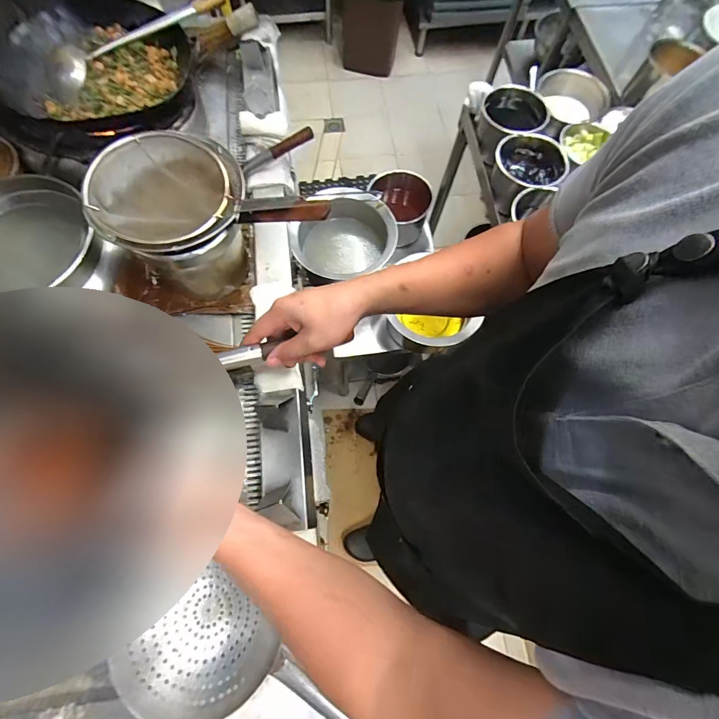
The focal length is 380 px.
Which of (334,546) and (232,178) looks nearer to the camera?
(232,178)

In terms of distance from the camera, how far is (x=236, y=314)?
2.721 ft

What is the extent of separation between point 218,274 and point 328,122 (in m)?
1.356

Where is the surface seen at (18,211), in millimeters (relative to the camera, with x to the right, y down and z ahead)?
(-665, -289, 711)

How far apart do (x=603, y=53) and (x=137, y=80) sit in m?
1.183

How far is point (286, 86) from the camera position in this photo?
5.330 ft

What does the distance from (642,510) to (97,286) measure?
2.918 ft

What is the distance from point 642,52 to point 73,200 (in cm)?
146.6

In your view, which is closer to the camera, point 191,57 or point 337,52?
point 191,57

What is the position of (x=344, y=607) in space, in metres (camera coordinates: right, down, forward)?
(-0.014, 0.218, 0.339)

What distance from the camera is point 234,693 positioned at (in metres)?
0.568

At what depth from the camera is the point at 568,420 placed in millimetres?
237

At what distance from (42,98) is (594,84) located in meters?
1.249

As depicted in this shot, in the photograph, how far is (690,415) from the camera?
0.174m

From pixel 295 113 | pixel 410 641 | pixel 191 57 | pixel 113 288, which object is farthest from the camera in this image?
pixel 295 113

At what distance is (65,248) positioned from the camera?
0.810 meters

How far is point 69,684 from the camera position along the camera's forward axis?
601 millimetres

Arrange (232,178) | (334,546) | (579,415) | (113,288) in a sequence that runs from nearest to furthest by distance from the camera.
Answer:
(579,415)
(232,178)
(113,288)
(334,546)

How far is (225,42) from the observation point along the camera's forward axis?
973 mm

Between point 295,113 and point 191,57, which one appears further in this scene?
point 295,113

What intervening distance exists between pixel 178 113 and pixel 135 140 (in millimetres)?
291

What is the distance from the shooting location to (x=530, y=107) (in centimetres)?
82.6

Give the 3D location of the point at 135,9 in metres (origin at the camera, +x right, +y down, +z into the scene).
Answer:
(-0.524, -0.820, 0.850)
